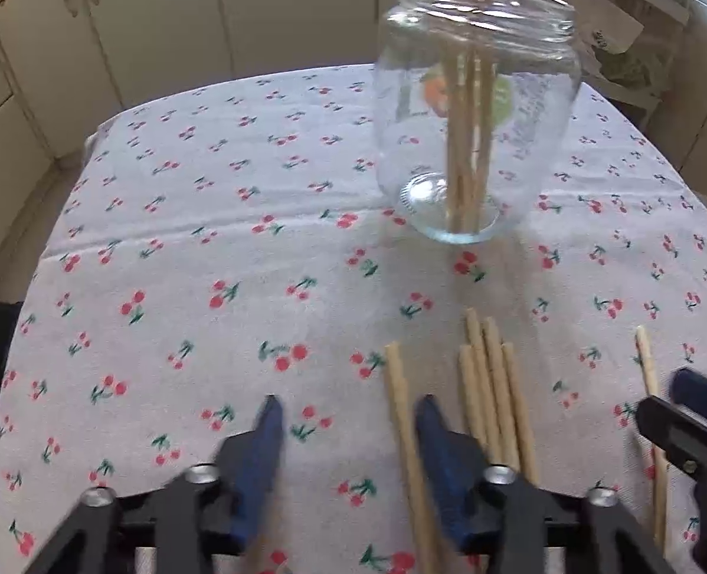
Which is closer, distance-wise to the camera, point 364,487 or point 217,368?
point 364,487

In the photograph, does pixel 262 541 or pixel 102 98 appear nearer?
pixel 262 541

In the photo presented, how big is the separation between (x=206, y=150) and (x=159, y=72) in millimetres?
861

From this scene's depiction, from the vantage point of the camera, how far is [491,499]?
6.8cm

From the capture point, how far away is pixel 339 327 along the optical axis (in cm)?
14.7

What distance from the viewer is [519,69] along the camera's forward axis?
0.315ft

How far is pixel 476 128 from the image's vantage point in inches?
4.76

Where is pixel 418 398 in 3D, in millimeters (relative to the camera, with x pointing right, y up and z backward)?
(24, -41, -129)

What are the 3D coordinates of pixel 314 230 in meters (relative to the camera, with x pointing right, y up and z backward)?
(-0.019, 0.027, -0.176)

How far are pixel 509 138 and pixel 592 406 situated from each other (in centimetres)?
11.3

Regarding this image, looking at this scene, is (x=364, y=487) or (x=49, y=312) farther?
(x=49, y=312)

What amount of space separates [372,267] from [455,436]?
9.0cm

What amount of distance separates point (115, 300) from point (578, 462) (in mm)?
219

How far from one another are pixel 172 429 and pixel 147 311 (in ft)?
0.194

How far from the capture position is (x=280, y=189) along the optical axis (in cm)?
19.5

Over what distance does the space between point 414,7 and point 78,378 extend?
0.203 meters

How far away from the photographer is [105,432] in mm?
115

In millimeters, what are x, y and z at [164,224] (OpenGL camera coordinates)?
(-104, 36, -181)

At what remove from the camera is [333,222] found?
7.06 inches

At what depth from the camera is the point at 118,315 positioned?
0.148 m

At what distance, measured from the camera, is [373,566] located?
93 mm

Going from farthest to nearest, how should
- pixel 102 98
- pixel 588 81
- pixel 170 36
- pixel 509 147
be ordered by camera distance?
1. pixel 102 98
2. pixel 170 36
3. pixel 588 81
4. pixel 509 147

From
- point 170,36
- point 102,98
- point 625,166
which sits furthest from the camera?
point 102,98
